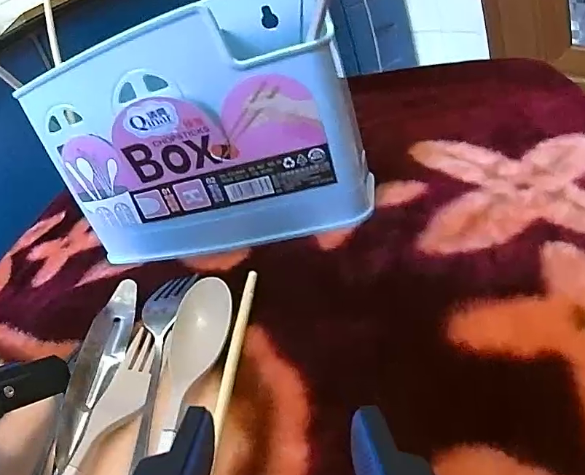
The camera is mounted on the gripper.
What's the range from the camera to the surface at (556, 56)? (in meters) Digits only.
1.190
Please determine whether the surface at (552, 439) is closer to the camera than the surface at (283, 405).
yes
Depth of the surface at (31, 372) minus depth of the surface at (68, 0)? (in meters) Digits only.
-0.455
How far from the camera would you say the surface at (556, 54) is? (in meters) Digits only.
1.189
